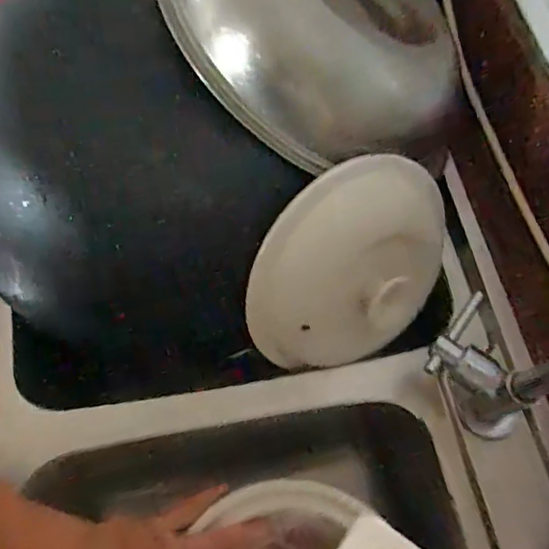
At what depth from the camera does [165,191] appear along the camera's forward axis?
0.41 m

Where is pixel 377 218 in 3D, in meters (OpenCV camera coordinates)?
(0.069, -0.038, 0.363)

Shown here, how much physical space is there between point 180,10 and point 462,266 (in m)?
0.31

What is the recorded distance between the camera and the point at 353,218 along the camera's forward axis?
0.36 metres

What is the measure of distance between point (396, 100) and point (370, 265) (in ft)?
0.40

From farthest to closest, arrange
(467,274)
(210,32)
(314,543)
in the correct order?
(467,274)
(314,543)
(210,32)

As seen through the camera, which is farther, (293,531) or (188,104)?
(293,531)

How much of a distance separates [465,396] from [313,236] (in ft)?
0.56

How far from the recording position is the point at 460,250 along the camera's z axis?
1.569ft

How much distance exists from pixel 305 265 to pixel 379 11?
0.19 metres

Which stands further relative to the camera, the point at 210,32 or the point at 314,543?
the point at 314,543

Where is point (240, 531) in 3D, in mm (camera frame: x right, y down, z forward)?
(-27, 203, 427)

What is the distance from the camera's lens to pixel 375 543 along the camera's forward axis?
0.16m

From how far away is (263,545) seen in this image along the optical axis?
427 mm

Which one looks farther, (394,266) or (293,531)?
(293,531)

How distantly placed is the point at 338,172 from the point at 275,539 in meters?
0.29

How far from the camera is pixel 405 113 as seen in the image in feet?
1.32

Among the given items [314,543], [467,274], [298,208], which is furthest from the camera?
[467,274]

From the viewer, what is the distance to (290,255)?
363 millimetres

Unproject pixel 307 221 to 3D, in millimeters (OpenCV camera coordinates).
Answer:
(22, -35, 353)

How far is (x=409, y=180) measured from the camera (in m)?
0.38

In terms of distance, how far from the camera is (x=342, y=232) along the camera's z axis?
1.183 ft

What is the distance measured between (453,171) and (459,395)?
19.5 cm
